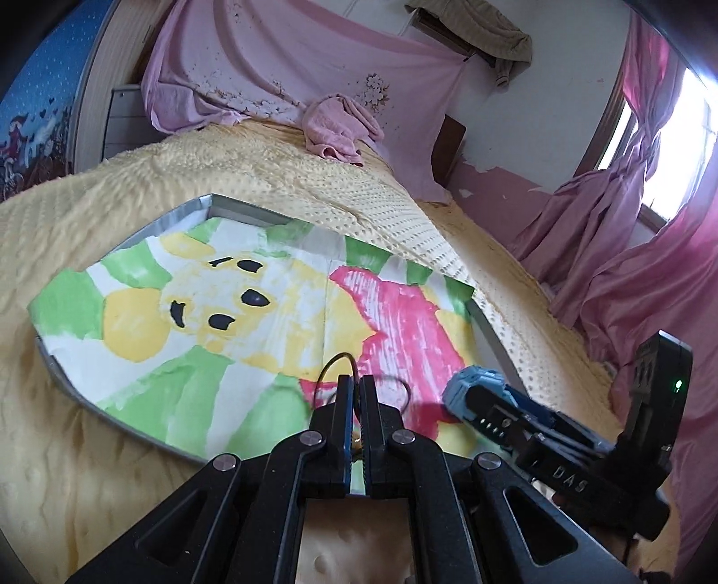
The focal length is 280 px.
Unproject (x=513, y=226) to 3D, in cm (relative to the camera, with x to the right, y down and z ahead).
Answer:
(75.2, -41.3, 111.5)

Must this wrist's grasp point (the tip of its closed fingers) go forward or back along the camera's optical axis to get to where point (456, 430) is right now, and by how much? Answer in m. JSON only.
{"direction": "forward", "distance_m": 0.061}

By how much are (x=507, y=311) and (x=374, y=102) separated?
1303 mm

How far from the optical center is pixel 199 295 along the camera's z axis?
184 mm

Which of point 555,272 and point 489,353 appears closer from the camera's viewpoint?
point 489,353

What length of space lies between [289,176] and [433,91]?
137.0cm

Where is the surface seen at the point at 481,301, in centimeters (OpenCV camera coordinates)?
(21.0, -1.9, 42.5)

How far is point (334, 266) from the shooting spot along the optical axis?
29.1cm

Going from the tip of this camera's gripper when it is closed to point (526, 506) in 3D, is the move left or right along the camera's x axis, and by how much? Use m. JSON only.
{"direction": "right", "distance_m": 0.040}

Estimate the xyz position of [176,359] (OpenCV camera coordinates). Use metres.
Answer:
(-0.106, 0.027, 0.138)

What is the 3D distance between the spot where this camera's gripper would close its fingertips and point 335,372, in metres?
0.061

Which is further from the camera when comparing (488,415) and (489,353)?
(489,353)

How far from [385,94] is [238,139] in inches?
40.44

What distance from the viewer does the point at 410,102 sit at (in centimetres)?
122.3

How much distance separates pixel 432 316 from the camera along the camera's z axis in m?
0.306

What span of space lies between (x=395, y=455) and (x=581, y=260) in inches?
38.98

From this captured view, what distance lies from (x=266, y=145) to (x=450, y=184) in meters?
1.317

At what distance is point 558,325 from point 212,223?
0.947 metres

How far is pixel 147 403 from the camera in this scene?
109 mm

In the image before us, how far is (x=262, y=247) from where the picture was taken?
0.874 ft

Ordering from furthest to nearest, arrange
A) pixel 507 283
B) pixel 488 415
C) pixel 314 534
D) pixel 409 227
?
pixel 507 283, pixel 409 227, pixel 488 415, pixel 314 534

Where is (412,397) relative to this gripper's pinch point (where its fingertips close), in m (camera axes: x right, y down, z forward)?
(0.044, 0.029, 0.071)

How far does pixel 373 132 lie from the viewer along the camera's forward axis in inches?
40.01

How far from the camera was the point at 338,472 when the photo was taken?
6.2 cm

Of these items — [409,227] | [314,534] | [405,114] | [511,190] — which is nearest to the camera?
[314,534]

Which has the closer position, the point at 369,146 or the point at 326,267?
the point at 326,267

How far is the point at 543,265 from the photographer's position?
2.867ft
